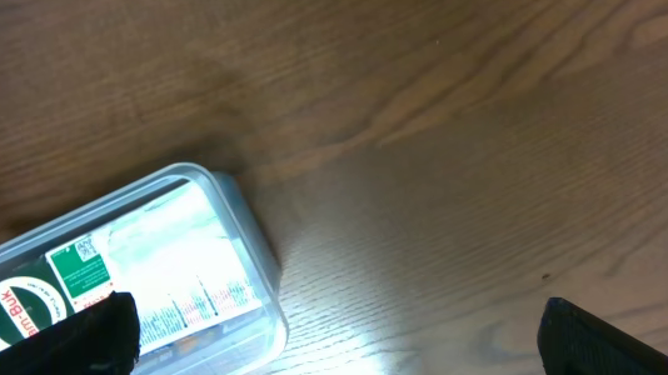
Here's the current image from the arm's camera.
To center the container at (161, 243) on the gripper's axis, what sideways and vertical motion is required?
You'd move 12.0 cm to the left and 8.1 cm down.
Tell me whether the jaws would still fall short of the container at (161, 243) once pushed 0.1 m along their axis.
yes
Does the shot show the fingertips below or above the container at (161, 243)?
The fingertips appear below the container at (161, 243) in the shot.
